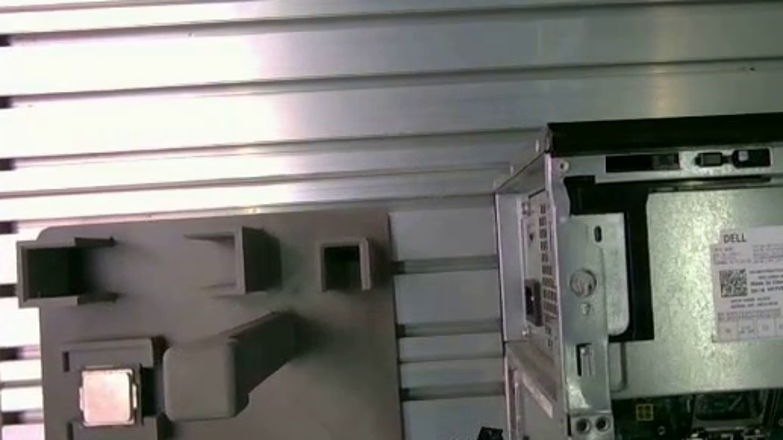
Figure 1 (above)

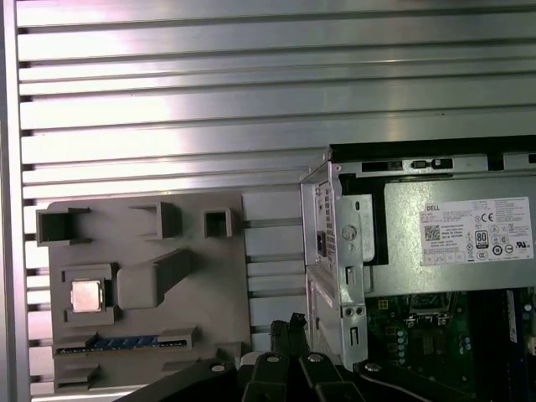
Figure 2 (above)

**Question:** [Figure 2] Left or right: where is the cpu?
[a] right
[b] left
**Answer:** [b]

